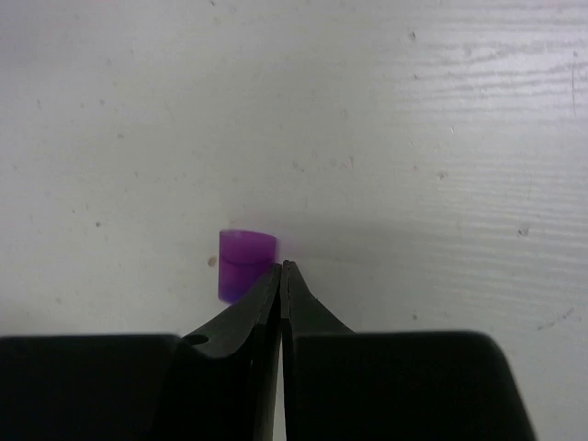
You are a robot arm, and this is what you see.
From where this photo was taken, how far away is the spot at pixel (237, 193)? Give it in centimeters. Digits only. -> 16.4
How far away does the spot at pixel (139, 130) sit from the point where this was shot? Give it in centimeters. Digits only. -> 17.6
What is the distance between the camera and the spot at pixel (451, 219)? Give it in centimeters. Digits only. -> 13.7
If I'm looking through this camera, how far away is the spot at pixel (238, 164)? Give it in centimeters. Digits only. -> 16.2
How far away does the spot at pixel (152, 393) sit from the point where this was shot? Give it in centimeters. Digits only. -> 3.1
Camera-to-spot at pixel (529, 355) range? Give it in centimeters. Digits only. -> 13.4
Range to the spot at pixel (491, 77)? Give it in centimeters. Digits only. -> 12.7
